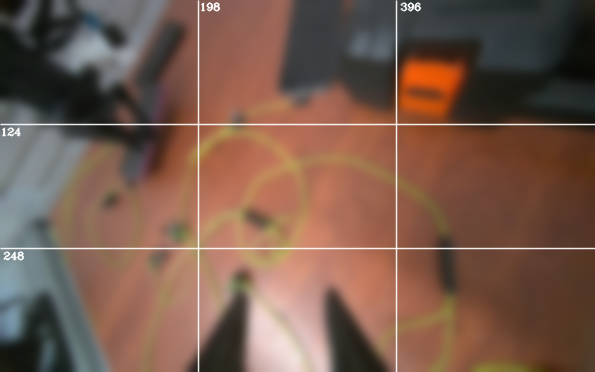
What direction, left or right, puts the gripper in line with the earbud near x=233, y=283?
left
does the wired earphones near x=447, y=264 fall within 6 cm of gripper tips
no
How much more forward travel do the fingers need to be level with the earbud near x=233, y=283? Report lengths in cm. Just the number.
8.0
